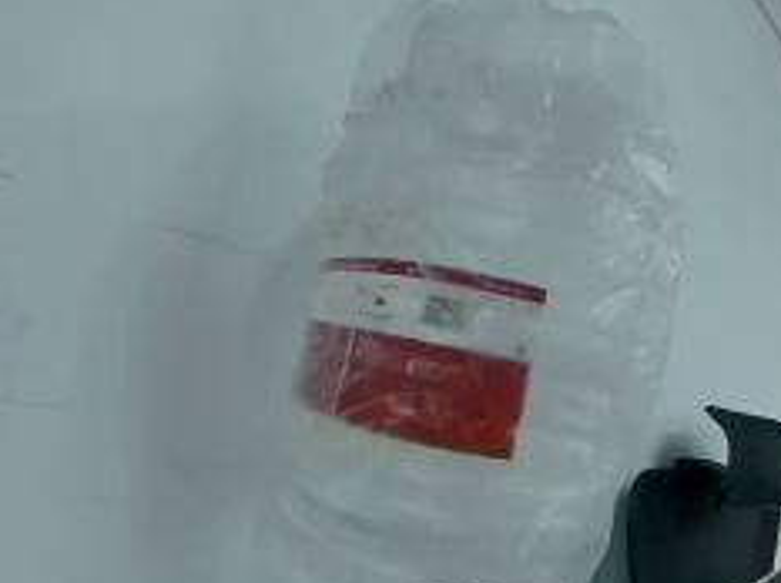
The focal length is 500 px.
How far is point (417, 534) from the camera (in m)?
0.26
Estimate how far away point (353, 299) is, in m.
0.28
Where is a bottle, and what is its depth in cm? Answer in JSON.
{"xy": [470, 343], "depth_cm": 26.0}
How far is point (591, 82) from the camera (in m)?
0.26
